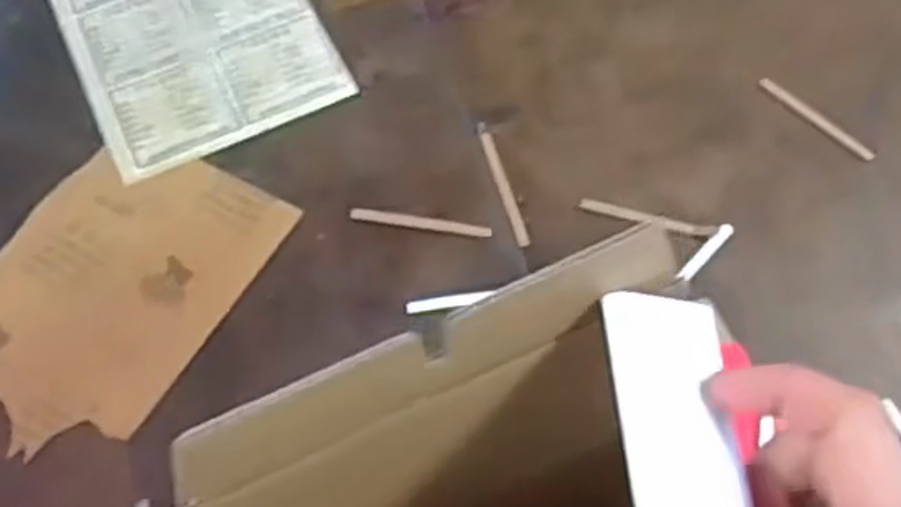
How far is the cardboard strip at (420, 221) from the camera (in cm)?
69.3
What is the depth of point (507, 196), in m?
0.696
